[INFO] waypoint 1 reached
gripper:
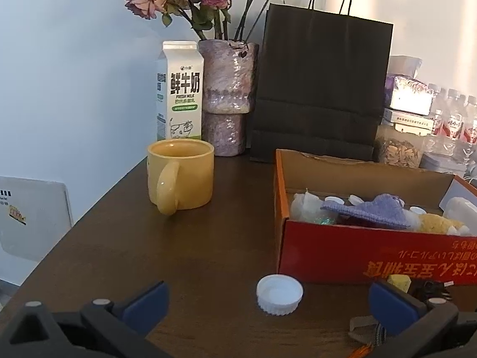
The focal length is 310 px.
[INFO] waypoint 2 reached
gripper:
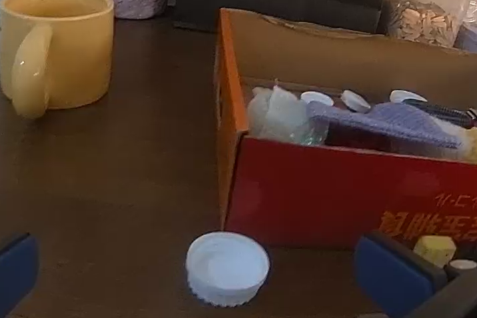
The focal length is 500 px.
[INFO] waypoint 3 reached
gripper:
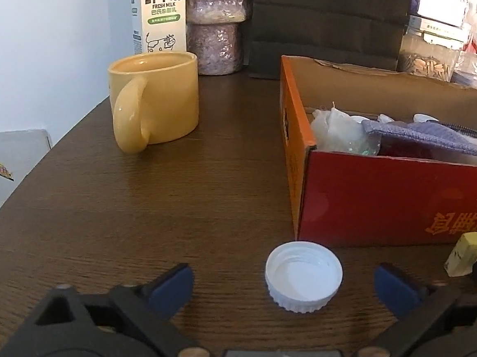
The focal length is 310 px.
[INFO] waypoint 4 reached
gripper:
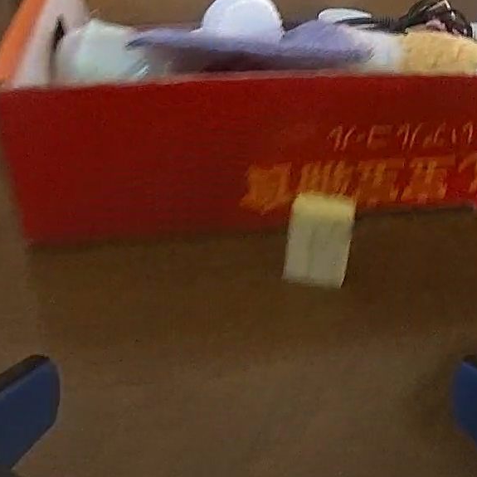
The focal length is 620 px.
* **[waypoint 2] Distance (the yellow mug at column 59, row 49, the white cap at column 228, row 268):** 211 millimetres
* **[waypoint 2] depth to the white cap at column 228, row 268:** 238 millimetres
